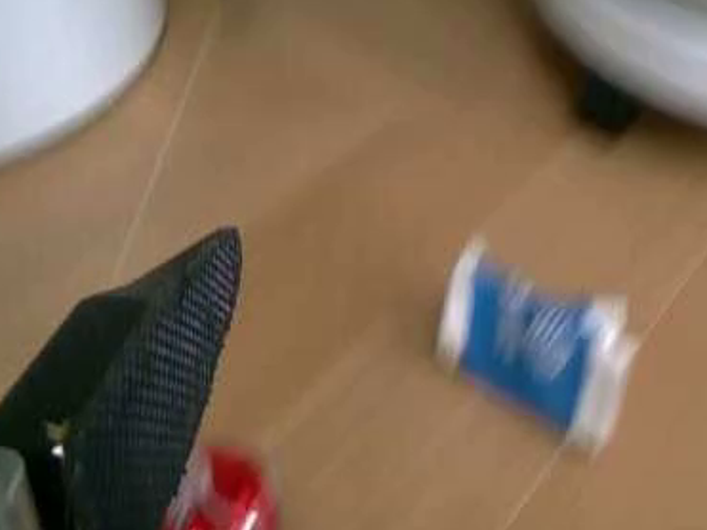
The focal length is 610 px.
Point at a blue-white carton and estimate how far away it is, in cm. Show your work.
Pixel: (534, 344)
Edge pixels: (442, 308), (626, 383)
Apparent size = √((626 − 442)² + (383 − 308)²) = 199 px
Real size ≈ 12.4 cm
Depth = focal length × real size ÷ apparent size = 610 × 12.4 ÷ 199 = 38.0 cm
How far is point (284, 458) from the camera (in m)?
0.40
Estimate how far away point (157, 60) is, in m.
0.64
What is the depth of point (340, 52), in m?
0.65
